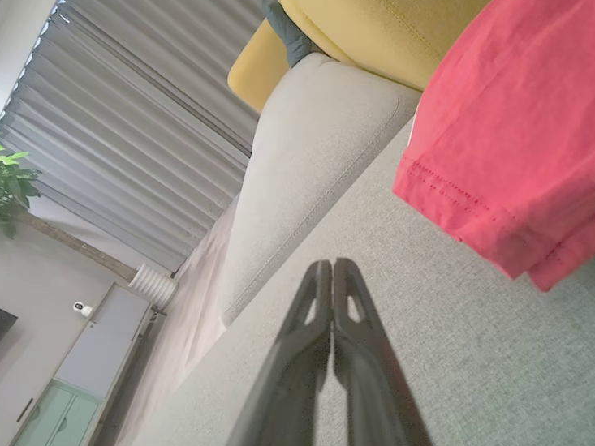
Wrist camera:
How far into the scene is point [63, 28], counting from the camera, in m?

~3.526 meters

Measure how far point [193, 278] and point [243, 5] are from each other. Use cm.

~232.9 centimeters

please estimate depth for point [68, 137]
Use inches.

~152.7 inches

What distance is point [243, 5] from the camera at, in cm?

~347.4 centimeters

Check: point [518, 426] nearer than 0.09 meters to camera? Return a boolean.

false

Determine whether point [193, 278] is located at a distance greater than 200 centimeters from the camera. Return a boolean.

true

